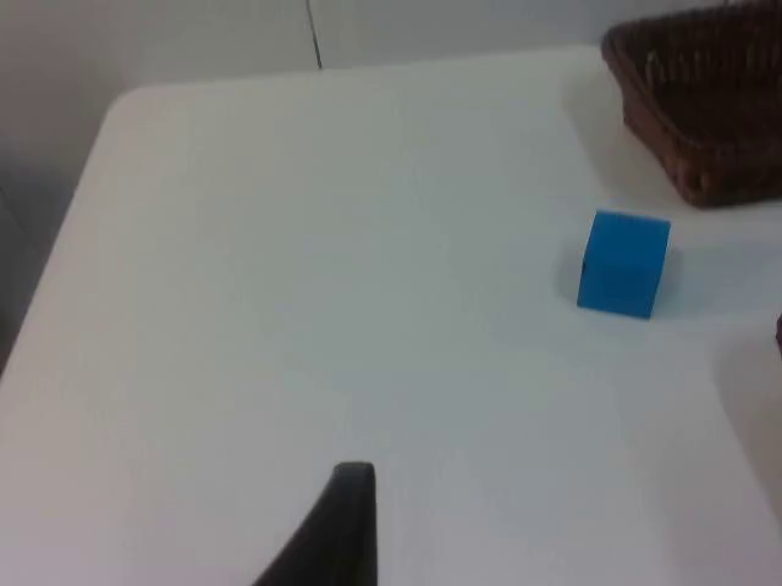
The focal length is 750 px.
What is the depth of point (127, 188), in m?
0.673
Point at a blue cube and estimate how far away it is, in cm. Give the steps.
Pixel: (628, 244)
Edges: (614, 311), (632, 215)
Apparent span = sqrt((632 - 614)^2 + (311 - 215)^2) = 98 px
True span: about 6.7 cm
Distance = focal length * true span / apparent span = 750 * 6.7 / 98 = 51.3 cm
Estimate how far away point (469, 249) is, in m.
0.581
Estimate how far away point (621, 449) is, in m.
0.453
